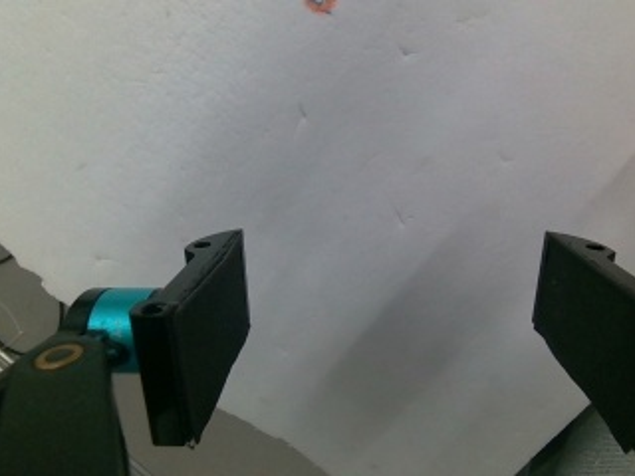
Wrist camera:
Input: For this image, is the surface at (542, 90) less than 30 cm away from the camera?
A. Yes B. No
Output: A
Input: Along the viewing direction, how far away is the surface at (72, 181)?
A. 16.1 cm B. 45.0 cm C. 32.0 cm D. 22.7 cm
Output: A
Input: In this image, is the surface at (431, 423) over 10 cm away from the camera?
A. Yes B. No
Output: A
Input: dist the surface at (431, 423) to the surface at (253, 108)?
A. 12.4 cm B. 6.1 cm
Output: A
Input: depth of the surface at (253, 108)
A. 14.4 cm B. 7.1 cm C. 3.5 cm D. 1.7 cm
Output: A
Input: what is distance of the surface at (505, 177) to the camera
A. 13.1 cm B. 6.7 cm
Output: A
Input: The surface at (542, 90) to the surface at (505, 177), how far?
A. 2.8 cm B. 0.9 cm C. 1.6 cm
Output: A
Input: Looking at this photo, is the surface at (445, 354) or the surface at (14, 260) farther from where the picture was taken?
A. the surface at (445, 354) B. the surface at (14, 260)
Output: B
